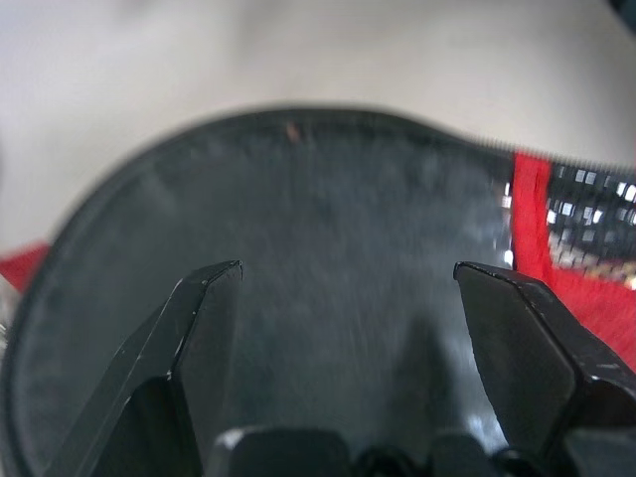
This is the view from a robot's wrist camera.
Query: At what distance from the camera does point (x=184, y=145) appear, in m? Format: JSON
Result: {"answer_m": 0.156}
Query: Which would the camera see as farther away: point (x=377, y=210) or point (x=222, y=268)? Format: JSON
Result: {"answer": "point (x=377, y=210)"}
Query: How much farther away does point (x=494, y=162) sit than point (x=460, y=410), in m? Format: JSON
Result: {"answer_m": 0.028}
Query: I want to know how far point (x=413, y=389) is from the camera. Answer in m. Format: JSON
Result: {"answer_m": 0.107}
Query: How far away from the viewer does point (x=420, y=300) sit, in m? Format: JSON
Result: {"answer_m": 0.118}
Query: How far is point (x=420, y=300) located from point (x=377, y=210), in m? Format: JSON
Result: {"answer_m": 0.034}
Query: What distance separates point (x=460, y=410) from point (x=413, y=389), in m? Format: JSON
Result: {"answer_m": 0.013}
